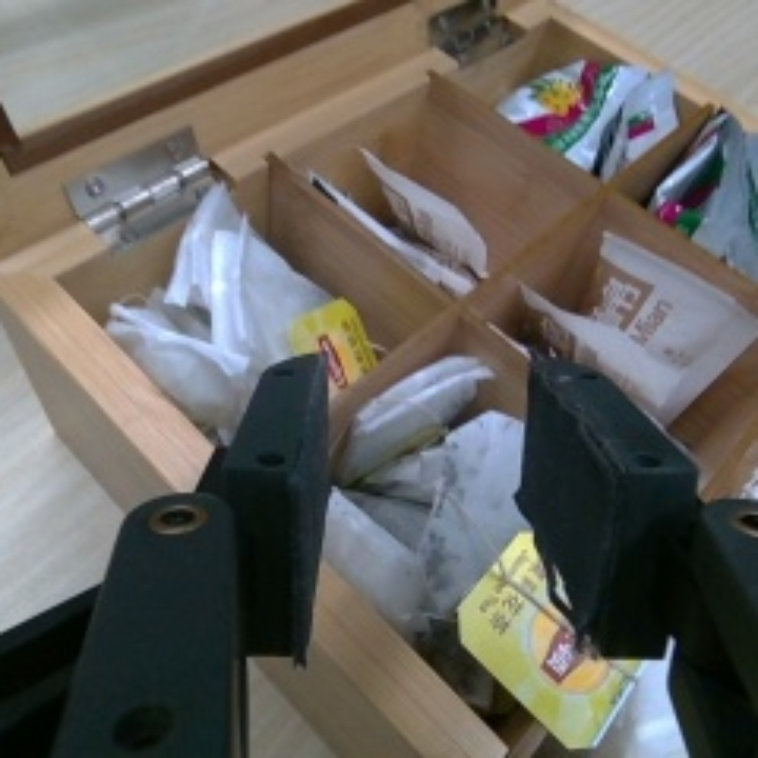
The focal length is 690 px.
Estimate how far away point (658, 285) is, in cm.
19.4
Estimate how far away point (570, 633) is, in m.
0.125
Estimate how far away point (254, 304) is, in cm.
16.5
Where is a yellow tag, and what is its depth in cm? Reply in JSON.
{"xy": [525, 633], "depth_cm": 12.4}
